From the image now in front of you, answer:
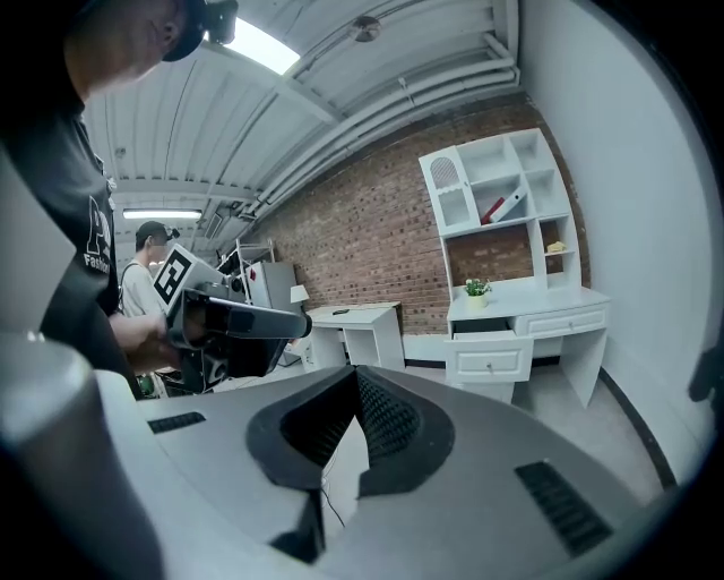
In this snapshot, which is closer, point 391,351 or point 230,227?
point 391,351

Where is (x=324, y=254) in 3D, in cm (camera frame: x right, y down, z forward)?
(-45.9, -39.9, 223.7)

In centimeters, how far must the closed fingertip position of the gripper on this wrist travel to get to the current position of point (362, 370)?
1.2

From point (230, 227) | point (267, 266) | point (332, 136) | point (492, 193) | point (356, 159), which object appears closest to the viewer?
point (492, 193)

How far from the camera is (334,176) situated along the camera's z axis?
1960mm

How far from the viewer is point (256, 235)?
10.523 feet

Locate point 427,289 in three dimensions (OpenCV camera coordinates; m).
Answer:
(0.667, 0.051, 1.591)

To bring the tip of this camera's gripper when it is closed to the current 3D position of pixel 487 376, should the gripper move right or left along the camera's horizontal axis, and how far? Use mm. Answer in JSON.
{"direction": "right", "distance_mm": 581}

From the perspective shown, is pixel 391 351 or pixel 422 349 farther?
pixel 422 349

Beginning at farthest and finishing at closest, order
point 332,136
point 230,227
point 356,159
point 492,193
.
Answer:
point 230,227
point 356,159
point 332,136
point 492,193

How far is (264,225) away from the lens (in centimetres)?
299.0

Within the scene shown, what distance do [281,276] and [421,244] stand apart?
1.90 m

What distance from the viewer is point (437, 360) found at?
5.216 ft

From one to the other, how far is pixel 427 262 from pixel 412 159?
105.0 centimetres

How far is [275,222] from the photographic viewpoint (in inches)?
108.72

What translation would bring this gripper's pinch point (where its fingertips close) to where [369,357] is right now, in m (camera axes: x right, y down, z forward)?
(0.111, 0.648, 1.449)

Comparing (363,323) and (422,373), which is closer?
(363,323)

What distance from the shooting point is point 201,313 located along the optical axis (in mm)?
135

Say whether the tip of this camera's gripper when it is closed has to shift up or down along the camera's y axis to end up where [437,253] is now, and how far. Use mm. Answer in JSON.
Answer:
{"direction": "up", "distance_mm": 340}

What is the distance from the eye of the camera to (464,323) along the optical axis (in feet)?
3.70

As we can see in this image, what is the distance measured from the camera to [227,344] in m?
0.17

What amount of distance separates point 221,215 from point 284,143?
1.84 metres

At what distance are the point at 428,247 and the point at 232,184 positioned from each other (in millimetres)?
3012

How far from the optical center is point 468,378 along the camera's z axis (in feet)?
2.13

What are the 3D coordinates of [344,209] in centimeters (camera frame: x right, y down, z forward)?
(-16.8, -90.7, 195.8)

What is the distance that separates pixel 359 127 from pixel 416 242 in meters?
1.30

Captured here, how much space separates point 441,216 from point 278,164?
238.2cm
